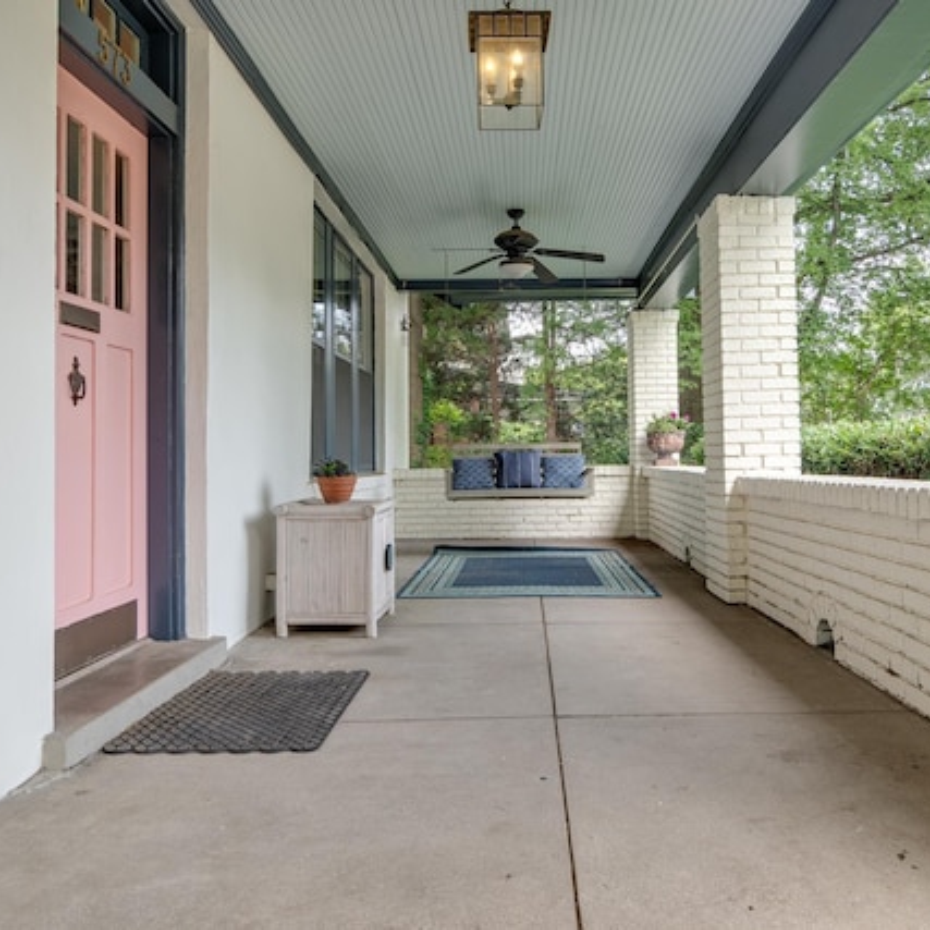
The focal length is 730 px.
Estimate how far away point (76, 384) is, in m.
2.44
